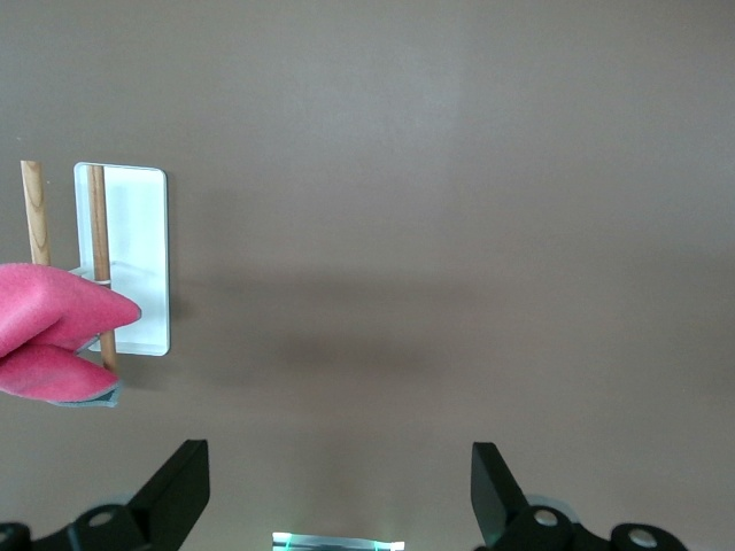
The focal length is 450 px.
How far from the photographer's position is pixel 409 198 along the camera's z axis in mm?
551

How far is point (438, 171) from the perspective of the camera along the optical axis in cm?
54.4

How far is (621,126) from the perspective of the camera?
21.01 inches

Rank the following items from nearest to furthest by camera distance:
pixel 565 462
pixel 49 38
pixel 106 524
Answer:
1. pixel 106 524
2. pixel 49 38
3. pixel 565 462

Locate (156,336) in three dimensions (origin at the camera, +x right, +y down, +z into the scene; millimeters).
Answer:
(-281, 74, 581)

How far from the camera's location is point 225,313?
1.911 feet

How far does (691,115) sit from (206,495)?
644mm

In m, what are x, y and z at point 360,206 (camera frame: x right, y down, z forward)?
(-0.014, -0.092, 0.552)

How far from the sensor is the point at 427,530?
0.665 meters

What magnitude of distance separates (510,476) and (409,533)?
2.072 feet

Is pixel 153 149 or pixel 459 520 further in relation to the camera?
pixel 459 520

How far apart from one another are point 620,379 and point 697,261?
0.184m

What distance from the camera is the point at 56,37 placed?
1.658 ft

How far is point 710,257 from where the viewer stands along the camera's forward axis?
57.2cm

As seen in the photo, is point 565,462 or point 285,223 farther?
point 565,462

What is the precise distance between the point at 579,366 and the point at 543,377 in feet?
0.164

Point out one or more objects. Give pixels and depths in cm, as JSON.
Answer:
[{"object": "towel", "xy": [53, 334], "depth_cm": 42.6}]

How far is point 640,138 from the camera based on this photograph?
21.14 inches
